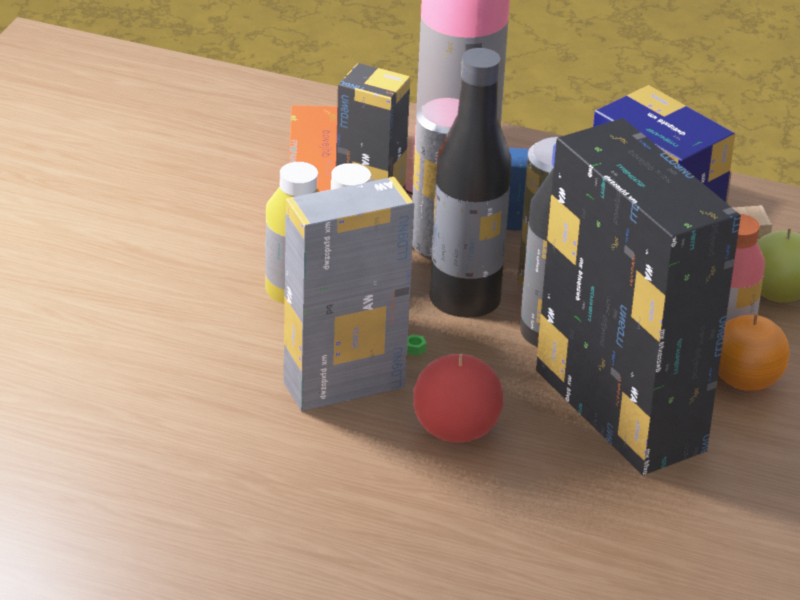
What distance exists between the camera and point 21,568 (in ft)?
5.938

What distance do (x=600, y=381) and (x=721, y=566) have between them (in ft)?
0.596

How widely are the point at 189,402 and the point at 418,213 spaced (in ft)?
0.919

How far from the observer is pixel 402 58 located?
375.7 centimetres

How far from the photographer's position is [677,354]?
1.863 metres

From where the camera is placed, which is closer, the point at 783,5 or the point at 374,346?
the point at 374,346

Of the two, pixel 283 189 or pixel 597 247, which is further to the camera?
pixel 283 189

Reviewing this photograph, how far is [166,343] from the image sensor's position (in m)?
2.032

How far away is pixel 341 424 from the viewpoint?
195.7cm

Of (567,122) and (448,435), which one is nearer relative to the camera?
(448,435)

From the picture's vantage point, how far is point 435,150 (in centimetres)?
207.3

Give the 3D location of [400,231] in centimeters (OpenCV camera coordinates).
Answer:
(0.0, -5.2, 190.3)

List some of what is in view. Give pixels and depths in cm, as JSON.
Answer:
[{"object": "nut", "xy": [416, 345], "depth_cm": 202.8}]

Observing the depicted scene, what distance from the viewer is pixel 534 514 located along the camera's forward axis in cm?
187.9

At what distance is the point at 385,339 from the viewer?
1959 millimetres

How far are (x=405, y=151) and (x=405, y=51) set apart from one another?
174.0 centimetres

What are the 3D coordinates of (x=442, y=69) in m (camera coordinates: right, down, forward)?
(0.037, -0.199, 2.173)

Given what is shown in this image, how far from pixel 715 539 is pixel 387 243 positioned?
331 millimetres
